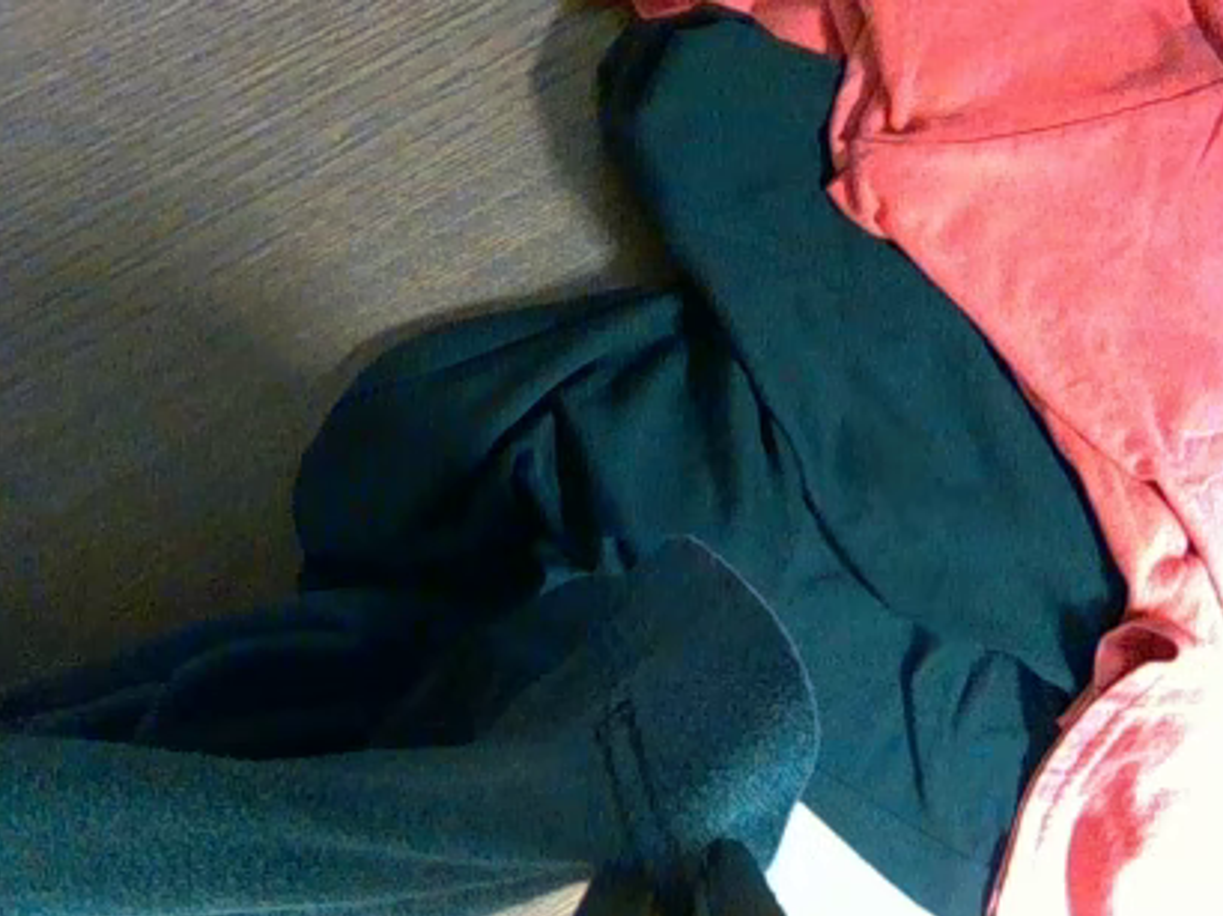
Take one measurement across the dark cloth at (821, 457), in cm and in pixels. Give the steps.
Real span: about 22.2 cm
Opposite edges: (544, 309), (1117, 616)
Apparent span = sqrt((1117 - 544)^2 + (616 - 309)^2) = 650 px
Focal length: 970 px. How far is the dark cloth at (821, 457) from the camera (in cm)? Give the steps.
Distance = focal length * real span / apparent span = 970 * 22.2 / 650 = 33.1 cm
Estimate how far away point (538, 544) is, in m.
0.295
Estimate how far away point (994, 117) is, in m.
0.305
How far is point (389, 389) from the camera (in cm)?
29.8
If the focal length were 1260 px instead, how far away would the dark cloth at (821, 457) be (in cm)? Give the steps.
Distance = focal length * real span / apparent span = 1260 * 22.2 / 650 = 43.0 cm
